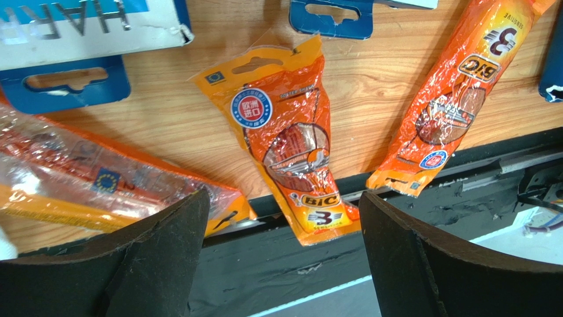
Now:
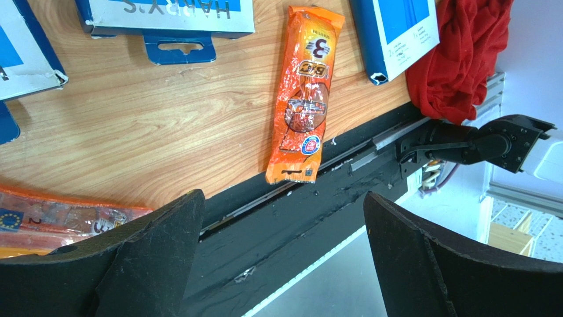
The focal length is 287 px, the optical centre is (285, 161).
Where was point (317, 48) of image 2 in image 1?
[500, 41]
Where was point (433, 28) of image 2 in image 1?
out of view
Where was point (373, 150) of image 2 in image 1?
[496, 173]
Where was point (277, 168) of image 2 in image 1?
[383, 175]
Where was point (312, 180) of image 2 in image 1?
[415, 195]
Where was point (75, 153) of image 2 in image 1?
[178, 116]
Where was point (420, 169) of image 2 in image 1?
[540, 206]
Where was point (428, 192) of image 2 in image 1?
[534, 230]
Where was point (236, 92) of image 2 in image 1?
[370, 77]
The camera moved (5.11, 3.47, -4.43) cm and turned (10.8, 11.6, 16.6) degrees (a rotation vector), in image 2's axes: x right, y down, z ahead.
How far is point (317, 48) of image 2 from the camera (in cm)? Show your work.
Match in image 1: (500, 41)
Lens distortion: small
Corrected for the turn = (500, 41) rotated by (-10.8, -11.6, -16.6) degrees = (383, 70)
Disparity in x = 383 - 317 = 66 px
Pixels from centre = 383 - 285 = 98 px
Depth = (focal length * move right - pixels from centre * move ahead) / disparity = (287 * 5.11 - 98 * (-4.43)) / 66 = (1466.57 - (-434.14)) / 66 = 1900.71 / 66 = 28.8 cm
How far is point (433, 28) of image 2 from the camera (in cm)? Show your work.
Match in image 1: out of view, so can't triangulate
Depth by eye: about 37.1 cm
